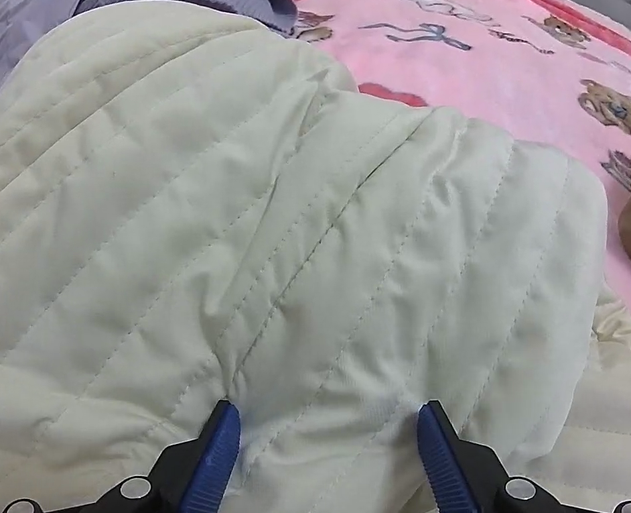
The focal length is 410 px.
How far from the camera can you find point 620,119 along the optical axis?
18.04 inches

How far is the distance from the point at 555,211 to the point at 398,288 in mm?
67

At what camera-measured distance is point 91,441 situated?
91 millimetres

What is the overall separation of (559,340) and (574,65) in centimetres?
75.9

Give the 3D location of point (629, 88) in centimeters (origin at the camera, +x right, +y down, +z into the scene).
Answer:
(60.6, -36.1, 59.0)

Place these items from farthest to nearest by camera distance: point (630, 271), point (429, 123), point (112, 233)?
point (630, 271) > point (429, 123) > point (112, 233)

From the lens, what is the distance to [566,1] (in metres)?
0.936

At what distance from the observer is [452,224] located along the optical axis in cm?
12.6

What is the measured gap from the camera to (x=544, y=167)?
0.138m

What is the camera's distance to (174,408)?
0.345ft

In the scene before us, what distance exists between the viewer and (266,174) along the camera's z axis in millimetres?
134

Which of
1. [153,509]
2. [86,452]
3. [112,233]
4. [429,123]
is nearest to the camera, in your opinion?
[153,509]

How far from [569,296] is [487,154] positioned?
0.059 m

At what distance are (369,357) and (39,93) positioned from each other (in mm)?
146

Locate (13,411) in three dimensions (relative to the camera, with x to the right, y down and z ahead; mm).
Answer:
(-84, 38, 84)

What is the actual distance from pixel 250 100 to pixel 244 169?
0.030 m

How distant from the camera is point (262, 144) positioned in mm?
136

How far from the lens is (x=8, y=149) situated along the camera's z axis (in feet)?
0.349

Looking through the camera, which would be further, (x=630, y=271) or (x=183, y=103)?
(x=630, y=271)

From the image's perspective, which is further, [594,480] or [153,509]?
[594,480]

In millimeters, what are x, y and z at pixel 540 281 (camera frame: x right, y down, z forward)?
(71, 6, 117)

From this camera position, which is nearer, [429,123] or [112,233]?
[112,233]

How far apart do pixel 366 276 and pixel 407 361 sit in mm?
27
